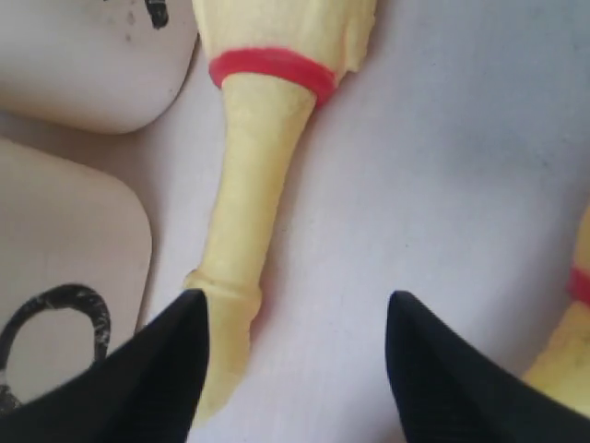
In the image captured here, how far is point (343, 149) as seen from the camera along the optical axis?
0.21 meters

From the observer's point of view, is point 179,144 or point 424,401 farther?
point 179,144

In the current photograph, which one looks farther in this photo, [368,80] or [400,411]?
[368,80]

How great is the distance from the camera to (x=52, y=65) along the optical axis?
18.4cm

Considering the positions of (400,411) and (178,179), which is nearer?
(400,411)

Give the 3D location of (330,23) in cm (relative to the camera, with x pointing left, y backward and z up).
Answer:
(-1.4, -17.3, 6.7)

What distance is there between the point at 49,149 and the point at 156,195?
0.305 ft

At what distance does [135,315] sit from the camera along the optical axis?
23.0 centimetres

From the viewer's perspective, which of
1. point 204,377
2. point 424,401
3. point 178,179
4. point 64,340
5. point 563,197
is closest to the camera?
point 424,401

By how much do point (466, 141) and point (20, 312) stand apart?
7.25 inches

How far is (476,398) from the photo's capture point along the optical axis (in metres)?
0.07

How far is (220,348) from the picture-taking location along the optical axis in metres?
0.17

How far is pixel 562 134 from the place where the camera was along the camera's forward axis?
0.564ft

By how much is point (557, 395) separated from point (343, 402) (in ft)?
0.29

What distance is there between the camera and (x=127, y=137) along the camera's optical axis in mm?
263

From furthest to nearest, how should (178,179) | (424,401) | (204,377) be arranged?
(178,179) > (204,377) > (424,401)

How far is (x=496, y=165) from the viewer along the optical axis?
0.18 m

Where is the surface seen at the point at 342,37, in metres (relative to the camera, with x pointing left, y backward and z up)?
(-0.019, -0.178, 0.064)

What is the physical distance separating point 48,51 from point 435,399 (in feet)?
0.59

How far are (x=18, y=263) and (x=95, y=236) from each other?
0.04m

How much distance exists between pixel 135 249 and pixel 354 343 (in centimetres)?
11.5

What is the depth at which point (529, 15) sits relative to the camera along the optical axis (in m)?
0.18

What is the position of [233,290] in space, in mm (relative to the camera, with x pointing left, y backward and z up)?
(23, -176, -35)
